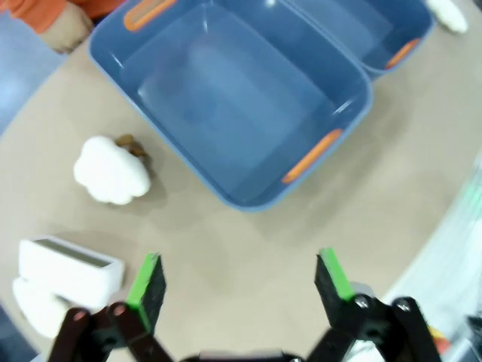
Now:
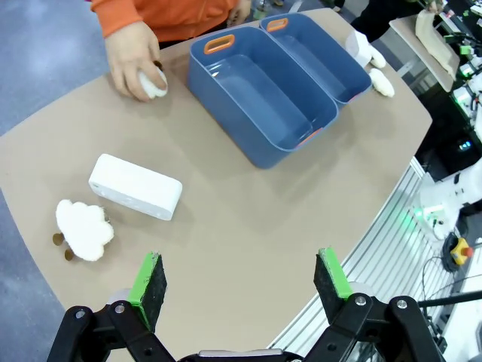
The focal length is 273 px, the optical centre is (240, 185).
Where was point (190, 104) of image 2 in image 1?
[130, 113]
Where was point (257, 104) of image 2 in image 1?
[234, 87]
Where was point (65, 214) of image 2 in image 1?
[17, 297]
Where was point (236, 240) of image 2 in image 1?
[207, 311]
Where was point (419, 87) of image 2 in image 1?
out of view
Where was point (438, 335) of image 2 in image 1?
out of view
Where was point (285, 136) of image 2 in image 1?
[283, 139]
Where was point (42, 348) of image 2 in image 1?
hidden
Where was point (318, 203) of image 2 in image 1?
[338, 244]
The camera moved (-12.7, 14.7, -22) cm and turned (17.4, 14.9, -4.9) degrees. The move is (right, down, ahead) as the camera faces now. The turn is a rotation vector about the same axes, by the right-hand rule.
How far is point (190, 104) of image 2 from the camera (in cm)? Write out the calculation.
In image 1: (130, 113)
Lens distortion: too large to triangulate
Estimated depth ≈ 52.2 cm
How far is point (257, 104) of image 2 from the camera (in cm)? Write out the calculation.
In image 1: (234, 87)
Lens distortion: small
Corrected for the turn = (234, 87) rotated by (-17.4, -14.9, 4.9) degrees = (168, 169)
Disparity in x = 168 - 257 = -89 px
Pixels from centre = 168 - 240 = -72 px
Depth = (focal length · move right - pixels from centre · move ahead) / disparity = (273 · (-12.7) - (-72) · (-22)) / (-89) = (-3467.1 - 1584) / (-89) = -5051.1 / (-89) = 56.8 cm
